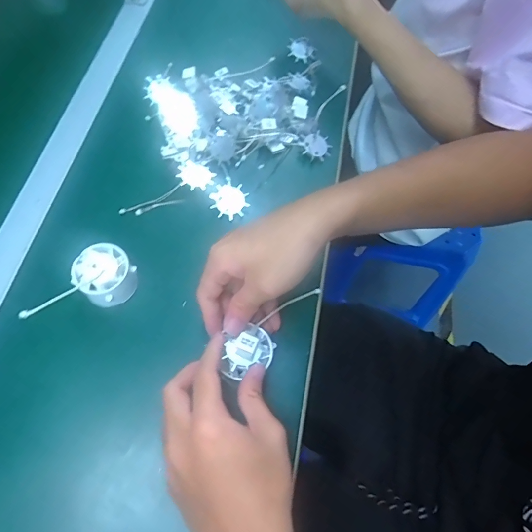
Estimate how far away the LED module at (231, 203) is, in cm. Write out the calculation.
Opposite edges: (210, 206), (249, 205)
Real span ≈ 4.2 cm
Span in pixels = √((249 − 210)² + (206 − 205)²) = 39 px
Focal length ≈ 390 px
Distance from the camera = focal length × real span / span in pixels = 390 × 4.2 / 39 = 42.0 cm
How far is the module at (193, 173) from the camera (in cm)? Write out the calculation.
Opposite edges: (177, 167), (213, 182)
Real span ≈ 4.3 cm
Span in pixels = √((213 − 177)² + (182 − 167)²) = 39 px
Distance from the camera = focal length × real span / span in pixels = 390 × 4.3 / 39 = 43.0 cm
